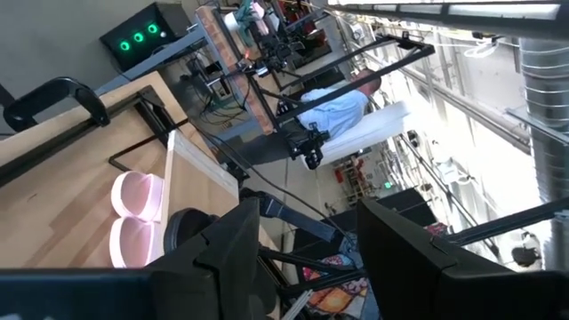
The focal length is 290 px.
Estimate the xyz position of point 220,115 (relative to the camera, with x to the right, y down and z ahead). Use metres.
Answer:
(-0.657, -0.466, 2.846)

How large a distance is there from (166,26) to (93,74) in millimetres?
540

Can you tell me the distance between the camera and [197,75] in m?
2.61

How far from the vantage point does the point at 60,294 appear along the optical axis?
3.6 cm

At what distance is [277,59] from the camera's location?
5.395 feet

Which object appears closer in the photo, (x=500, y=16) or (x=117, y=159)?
(x=117, y=159)

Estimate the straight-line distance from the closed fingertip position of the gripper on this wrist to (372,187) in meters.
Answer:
5.42

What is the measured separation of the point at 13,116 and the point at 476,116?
4398 millimetres

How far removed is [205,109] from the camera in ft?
9.03

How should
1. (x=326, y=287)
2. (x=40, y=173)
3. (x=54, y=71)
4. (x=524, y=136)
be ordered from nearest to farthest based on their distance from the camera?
(x=40, y=173) < (x=326, y=287) < (x=54, y=71) < (x=524, y=136)

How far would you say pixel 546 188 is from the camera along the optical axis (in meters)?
2.56

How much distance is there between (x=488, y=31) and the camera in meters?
1.92

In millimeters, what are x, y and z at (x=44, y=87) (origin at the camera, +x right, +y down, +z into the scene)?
(-394, -121, 463)

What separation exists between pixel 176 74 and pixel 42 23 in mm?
977

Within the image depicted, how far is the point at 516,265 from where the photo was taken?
3.82m

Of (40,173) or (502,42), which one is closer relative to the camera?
(40,173)

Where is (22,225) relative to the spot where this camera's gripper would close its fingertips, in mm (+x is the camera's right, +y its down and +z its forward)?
(-335, 59, 242)

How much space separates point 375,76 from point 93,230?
65.13 inches

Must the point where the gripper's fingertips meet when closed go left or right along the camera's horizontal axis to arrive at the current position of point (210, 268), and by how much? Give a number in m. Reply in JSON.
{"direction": "left", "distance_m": 0.026}

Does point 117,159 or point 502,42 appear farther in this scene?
point 502,42

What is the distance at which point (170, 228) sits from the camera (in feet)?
1.17

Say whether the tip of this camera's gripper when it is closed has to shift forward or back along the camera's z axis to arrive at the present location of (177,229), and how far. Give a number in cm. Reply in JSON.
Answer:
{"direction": "forward", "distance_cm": 24.6}

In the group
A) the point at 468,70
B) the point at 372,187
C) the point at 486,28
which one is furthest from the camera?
the point at 372,187

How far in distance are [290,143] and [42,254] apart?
64.10 inches

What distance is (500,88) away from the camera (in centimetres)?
328.2

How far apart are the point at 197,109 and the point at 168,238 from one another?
2.44 metres

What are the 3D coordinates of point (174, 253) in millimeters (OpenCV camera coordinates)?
(-25, 21, 65)
